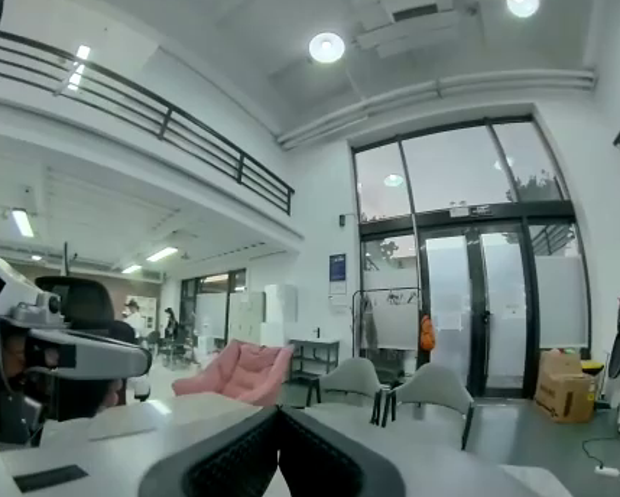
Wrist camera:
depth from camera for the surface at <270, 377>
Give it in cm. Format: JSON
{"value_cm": 122.5}

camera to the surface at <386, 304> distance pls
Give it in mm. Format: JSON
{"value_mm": 3086}

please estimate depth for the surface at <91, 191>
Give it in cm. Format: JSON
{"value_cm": 201.9}

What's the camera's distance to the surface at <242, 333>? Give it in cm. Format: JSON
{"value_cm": 364.0}

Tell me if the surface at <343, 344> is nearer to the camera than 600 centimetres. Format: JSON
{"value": true}

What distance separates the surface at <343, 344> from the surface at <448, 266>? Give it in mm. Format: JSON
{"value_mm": 1950}

